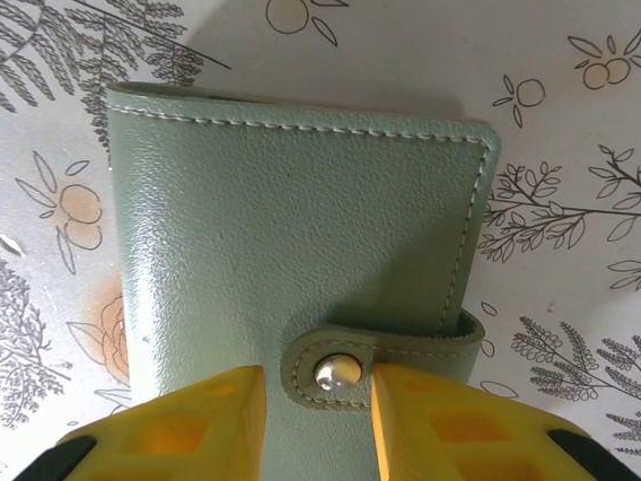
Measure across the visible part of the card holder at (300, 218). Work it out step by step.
True size ≈ 7.2 cm
Edges: (123, 279), (460, 306)
Apparent size = √((460 − 123)² + (306 − 279)²) = 338 px
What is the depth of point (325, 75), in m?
0.09
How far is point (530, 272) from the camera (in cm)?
10.6
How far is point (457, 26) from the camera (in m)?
0.09
